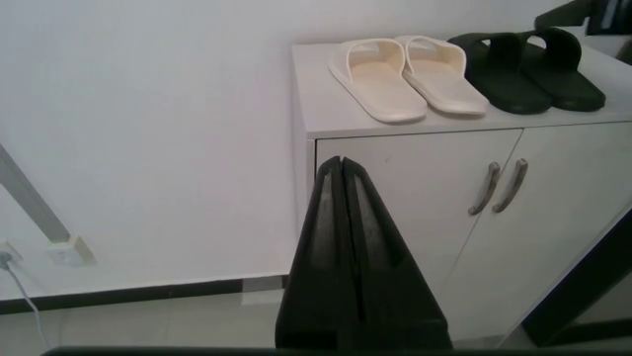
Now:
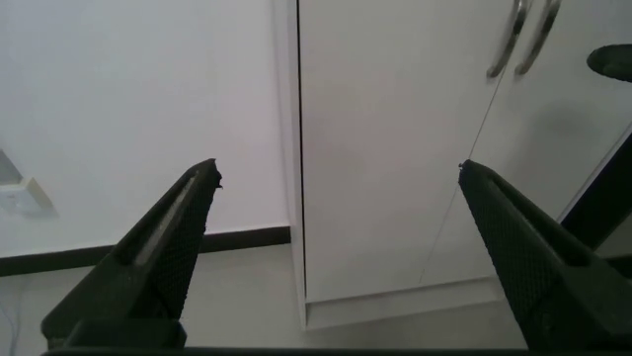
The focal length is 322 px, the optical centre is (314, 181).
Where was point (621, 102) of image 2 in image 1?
[584, 222]
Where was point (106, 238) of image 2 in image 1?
[138, 282]
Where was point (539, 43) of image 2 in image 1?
[511, 194]
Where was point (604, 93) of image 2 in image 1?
[569, 217]
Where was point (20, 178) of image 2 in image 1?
[68, 236]
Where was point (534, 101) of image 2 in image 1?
[509, 225]
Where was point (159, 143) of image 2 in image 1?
[188, 211]
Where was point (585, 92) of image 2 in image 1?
[552, 217]
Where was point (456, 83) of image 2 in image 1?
[443, 219]
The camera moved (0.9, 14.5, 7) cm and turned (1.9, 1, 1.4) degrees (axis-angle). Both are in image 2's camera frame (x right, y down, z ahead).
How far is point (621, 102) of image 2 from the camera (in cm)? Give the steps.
Match in image 1: (584, 222)
Lens distortion: small
Without the rotation = (584, 222) rotated by (-1.9, -1, -1.4) degrees = (577, 226)
Parallax in y = 226 - 102 = 124 px
Pixels from centre = 226 - 181 = 45 px
Depth = (focal length · move down - pixels from centre · move ahead) / parallax = (322 · 14.5 - 45 · 7) / 124 = (4669 - 315) / 124 = 4354 / 124 = 35.1 cm
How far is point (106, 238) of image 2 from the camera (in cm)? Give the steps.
Match in image 1: (138, 282)
Lens distortion: small
Without the rotation = (138, 282) rotated by (-1.9, -1, -1.4) degrees = (131, 299)
Parallax in y = 299 - 238 = 61 px
Pixels from centre = 299 - 181 = 118 px
Depth = (focal length · move down - pixels from centre · move ahead) / parallax = (322 · 14.5 - 118 · 7) / 61 = (4669 - 826) / 61 = 3843 / 61 = 63.0 cm
